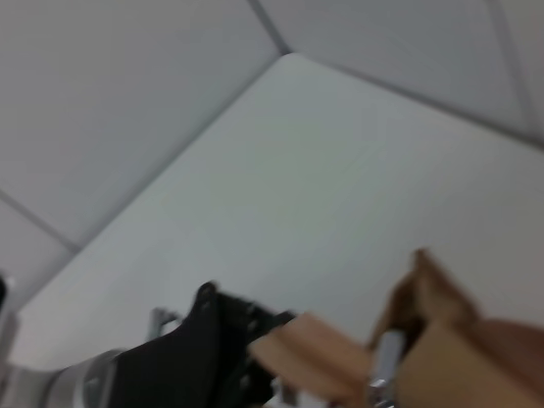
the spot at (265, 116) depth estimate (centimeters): 79
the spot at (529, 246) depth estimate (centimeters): 51
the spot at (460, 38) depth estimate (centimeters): 54
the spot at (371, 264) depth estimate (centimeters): 58
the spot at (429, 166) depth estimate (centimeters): 61
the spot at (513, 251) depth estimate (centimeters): 51
